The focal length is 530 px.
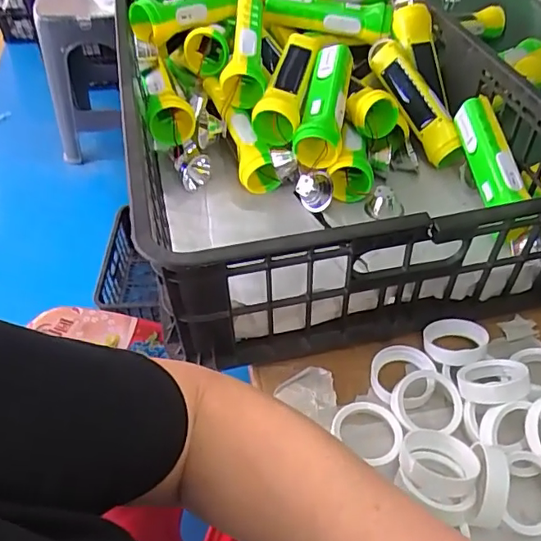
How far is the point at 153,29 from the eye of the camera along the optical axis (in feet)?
1.68

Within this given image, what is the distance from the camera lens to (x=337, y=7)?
0.55 meters

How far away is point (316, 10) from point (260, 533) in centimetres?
49.2

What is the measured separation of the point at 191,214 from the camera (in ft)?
1.83

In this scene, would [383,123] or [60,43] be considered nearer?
[383,123]

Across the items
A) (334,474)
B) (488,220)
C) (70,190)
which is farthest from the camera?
(70,190)

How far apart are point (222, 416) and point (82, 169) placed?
1389 mm

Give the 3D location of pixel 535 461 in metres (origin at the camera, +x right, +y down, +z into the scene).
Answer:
(0.180, 0.130, 0.347)

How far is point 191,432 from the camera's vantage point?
28.5 centimetres

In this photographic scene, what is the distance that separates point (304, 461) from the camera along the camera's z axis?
0.26 m

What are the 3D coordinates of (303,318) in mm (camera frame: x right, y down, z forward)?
(28, 40, 439)

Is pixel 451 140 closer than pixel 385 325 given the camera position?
No

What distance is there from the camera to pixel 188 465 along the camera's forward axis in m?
0.28

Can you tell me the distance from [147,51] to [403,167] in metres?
0.29

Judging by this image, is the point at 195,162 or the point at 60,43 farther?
the point at 60,43

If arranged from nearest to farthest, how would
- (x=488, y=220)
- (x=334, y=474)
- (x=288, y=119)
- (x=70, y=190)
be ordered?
(x=334, y=474) → (x=488, y=220) → (x=288, y=119) → (x=70, y=190)

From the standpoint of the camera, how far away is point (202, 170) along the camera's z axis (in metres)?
0.56

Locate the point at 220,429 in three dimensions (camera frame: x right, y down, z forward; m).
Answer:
(-0.026, 0.084, 0.280)

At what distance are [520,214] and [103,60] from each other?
1.30 m

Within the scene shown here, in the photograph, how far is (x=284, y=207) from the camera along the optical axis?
567mm

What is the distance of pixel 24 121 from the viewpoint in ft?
4.82

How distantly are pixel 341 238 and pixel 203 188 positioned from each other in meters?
0.24

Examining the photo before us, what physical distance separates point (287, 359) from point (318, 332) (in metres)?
0.04
